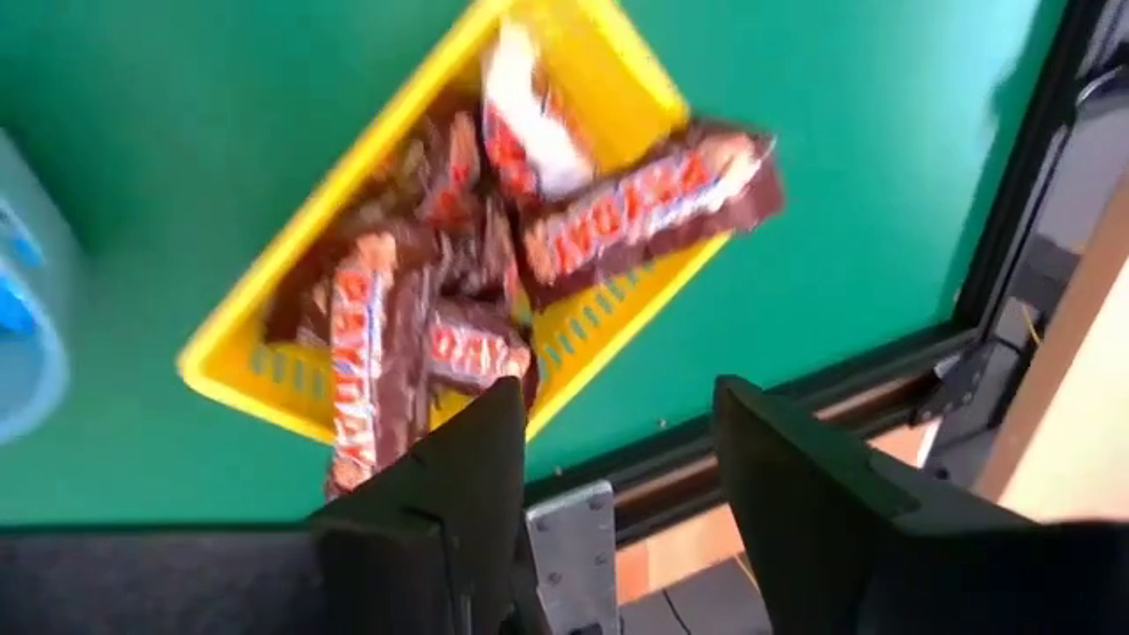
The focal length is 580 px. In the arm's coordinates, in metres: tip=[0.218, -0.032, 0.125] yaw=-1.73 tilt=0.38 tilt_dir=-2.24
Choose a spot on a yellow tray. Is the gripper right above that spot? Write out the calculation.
Yellow tray: pixel (609, 55)
Where the gripper would land: (498, 233)
Offset right in the image ~ 0.033 m
Offset up in the image ~ 0.053 m
Image right, in the arm's axes = (cos(yaw), sin(yaw)) = (cos(-1.73), sin(-1.73)) = (-0.159, -0.987)
Image up, in the arm's axes = (-sin(yaw), cos(yaw)) = (0.987, -0.159)
Move = offset right * image right + offset up * image up = 0.033 * (-0.159, -0.987) + 0.053 * (0.987, -0.159) = (0.047, -0.041) m
Goal = tip + move = (0.218, -0.032) + (0.047, -0.041) = (0.265, -0.073) m
Distance to move = sqrt(0.047**2 + (-0.041)**2) = 0.062 m
Lined up (within 0.02 m)? 0.062 >= 0.02, so no
